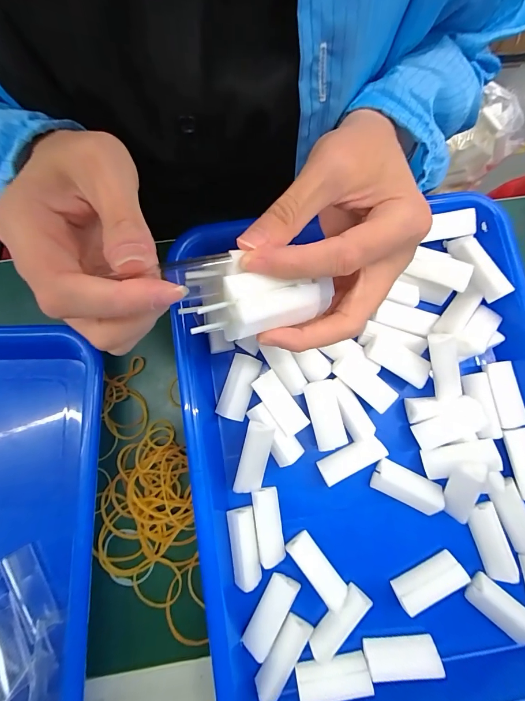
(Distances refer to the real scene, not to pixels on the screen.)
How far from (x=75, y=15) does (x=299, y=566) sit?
314mm

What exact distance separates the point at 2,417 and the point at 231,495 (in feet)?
0.569

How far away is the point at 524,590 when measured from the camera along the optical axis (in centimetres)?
22.8

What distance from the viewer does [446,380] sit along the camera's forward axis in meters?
0.231

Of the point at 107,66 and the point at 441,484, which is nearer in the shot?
the point at 107,66

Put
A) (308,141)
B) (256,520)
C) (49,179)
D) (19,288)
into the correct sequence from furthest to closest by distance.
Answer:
1. (19,288)
2. (256,520)
3. (308,141)
4. (49,179)

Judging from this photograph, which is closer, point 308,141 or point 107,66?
point 107,66

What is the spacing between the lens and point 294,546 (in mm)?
225

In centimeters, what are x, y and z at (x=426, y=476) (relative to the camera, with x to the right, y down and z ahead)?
(11.4, 8.8, 23.3)

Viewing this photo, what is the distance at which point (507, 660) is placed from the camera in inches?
8.75

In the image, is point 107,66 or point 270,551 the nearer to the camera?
point 107,66

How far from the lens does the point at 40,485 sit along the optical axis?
232mm

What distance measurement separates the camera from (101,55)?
15.2 centimetres

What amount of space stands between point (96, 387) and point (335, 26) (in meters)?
0.235

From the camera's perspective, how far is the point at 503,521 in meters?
0.229

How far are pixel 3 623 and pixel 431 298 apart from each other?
0.368 meters

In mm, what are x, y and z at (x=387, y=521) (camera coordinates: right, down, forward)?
(87, 119, 232)

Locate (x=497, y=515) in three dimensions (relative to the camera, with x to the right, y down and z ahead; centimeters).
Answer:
(16.1, 11.3, 22.9)

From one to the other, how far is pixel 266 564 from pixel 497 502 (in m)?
0.162

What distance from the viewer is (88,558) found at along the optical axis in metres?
0.206

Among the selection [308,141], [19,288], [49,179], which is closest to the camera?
[49,179]

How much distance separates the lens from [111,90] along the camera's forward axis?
0.162 metres

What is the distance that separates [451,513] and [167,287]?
0.751 feet
